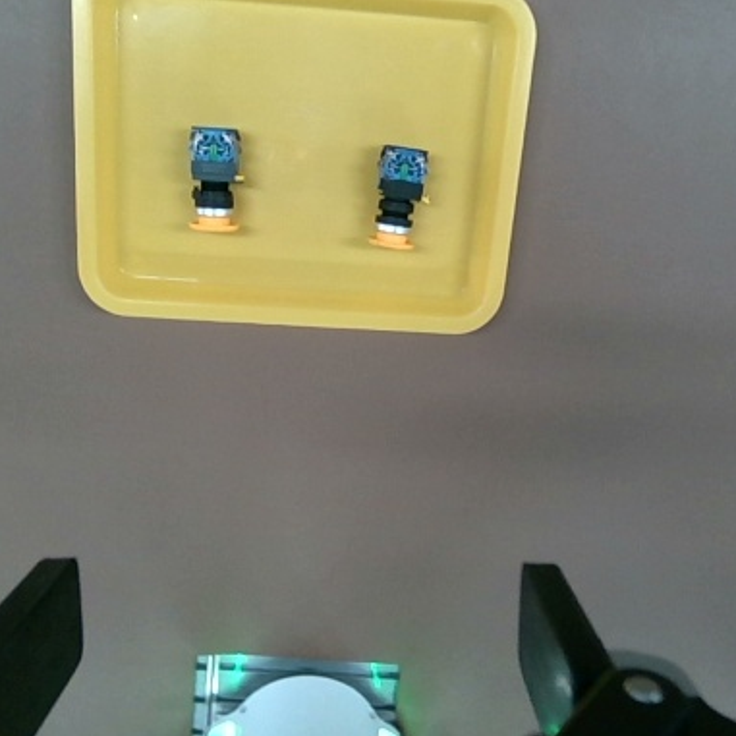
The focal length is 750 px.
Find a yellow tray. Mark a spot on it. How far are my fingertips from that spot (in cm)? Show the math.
Where the fingertips would meet: at (309, 582), depth ≈ 16.4 cm
Yellow tray: at (329, 64), depth ≈ 57.0 cm
Ahead = object depth - fingertip depth = 57.0 - 16.4 = 40.6 cm
Right of the fingertips ≈ -1.1 cm
Down from the fingertips ≈ -24.7 cm
Straight-line distance = √(ahead² + right² + down²) = √(40.6² + (-1.1)² + (-24.7)²) = 47.5 cm
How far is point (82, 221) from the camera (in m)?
0.56
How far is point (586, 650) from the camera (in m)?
0.12
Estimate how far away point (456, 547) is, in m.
0.69
